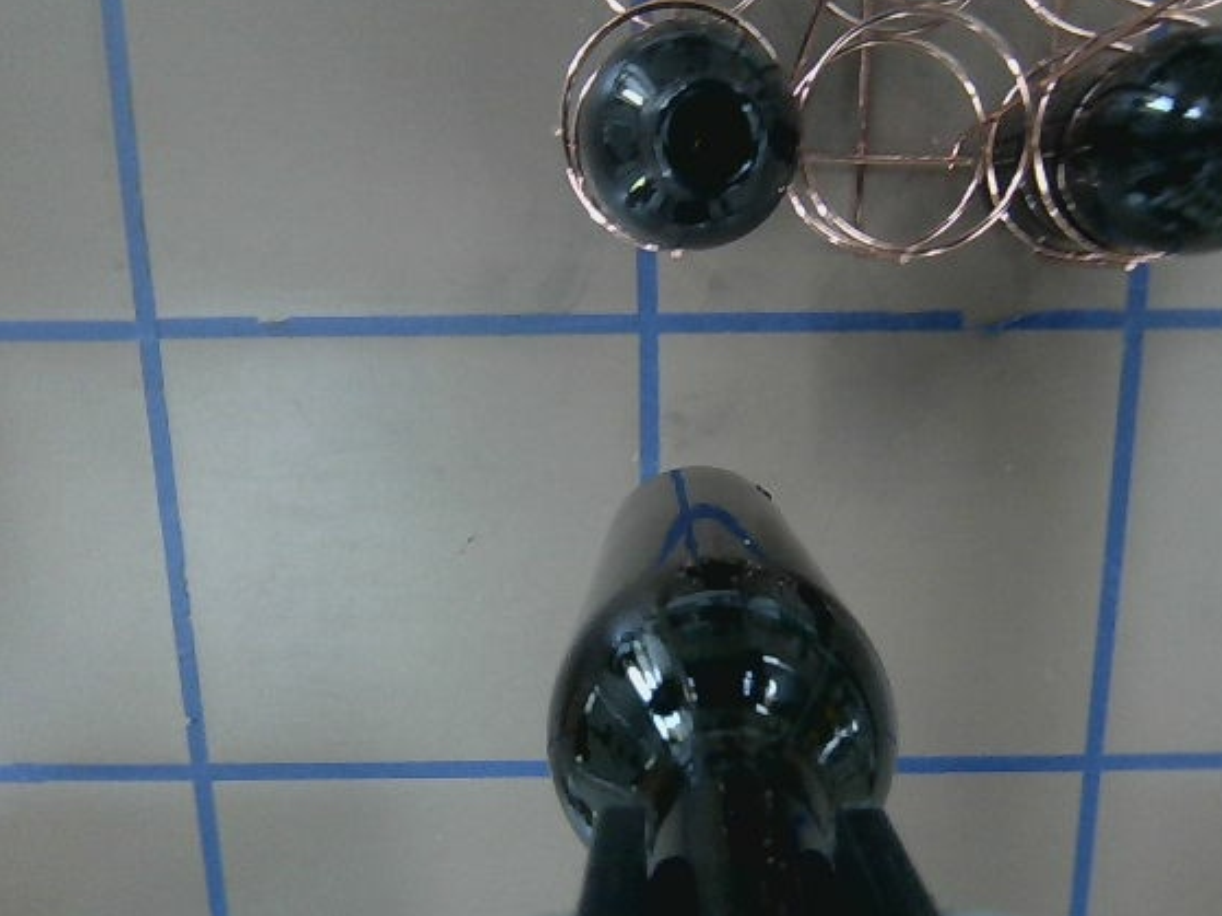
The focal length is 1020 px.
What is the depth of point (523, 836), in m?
0.562
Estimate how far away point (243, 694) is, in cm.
54.2
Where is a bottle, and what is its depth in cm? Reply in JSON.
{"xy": [1188, 141], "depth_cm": 31.1}
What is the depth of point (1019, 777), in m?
0.555
